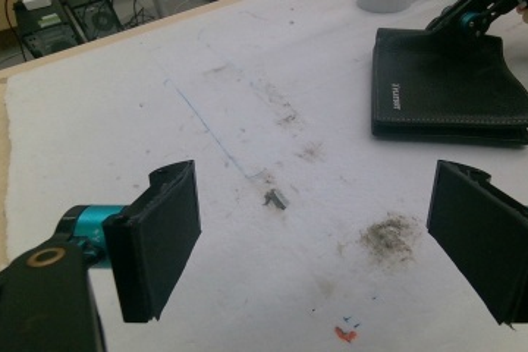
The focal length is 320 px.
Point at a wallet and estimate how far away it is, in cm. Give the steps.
Pixel: (448, 91)
Opposite edges: (373, 81), (526, 91)
Apparent span = sqrt((526 - 373)^2 + (91 - 81)^2) = 153 px
True span ≈ 10.1 cm
Distance = focal length * true span / apparent span = 320 * 10.1 / 153 = 21.1 cm
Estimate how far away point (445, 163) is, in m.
0.098
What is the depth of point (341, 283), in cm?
15.3
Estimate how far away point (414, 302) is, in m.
0.145
